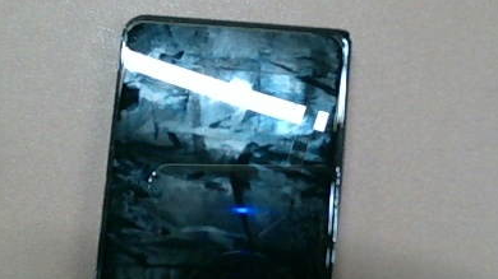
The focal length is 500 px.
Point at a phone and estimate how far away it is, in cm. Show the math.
Position in the image: (224, 171)
Opposite edges: (101, 228), (334, 247)
Span in the image = √((334 − 101)² + (247 − 228)²) = 234 px
Physical span ≈ 7.0 cm
Distance from the camera = focal length × physical span / span in the image = 500 × 7.0 / 234 = 15.0 cm
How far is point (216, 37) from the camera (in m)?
0.154
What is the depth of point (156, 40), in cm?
15.3
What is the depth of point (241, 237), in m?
0.148
